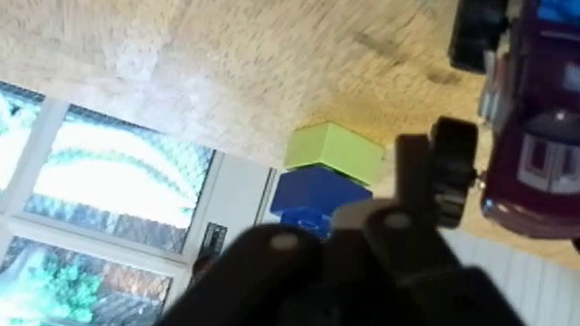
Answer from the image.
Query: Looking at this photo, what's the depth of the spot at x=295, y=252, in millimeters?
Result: Its depth is about 116 millimeters.
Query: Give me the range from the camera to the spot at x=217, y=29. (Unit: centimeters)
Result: The depth is 27.1 centimeters.
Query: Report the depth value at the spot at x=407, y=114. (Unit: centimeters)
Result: About 30.4 centimeters.
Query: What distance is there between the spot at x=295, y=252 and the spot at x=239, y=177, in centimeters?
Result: It comes to 209.7 centimeters.
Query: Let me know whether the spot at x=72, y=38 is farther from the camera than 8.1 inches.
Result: Yes
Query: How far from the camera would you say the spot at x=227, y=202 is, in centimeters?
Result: Estimated at 218.8 centimeters.
